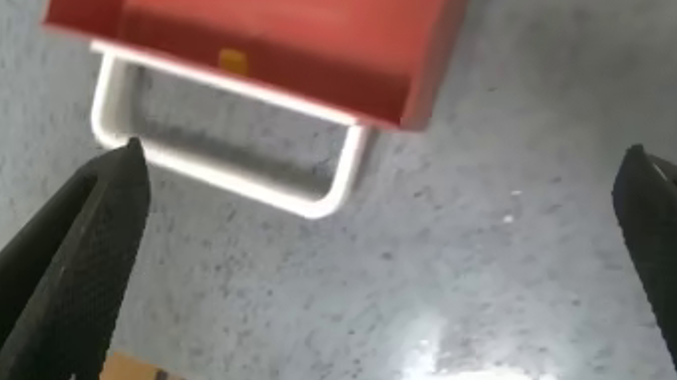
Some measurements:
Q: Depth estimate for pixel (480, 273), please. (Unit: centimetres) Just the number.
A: 32.6
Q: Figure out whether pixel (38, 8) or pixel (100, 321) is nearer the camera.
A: pixel (100, 321)
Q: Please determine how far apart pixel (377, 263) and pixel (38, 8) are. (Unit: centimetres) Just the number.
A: 26.2
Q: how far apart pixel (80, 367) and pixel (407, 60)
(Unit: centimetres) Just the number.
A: 26.8
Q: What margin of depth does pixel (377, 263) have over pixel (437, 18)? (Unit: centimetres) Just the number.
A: 6.2
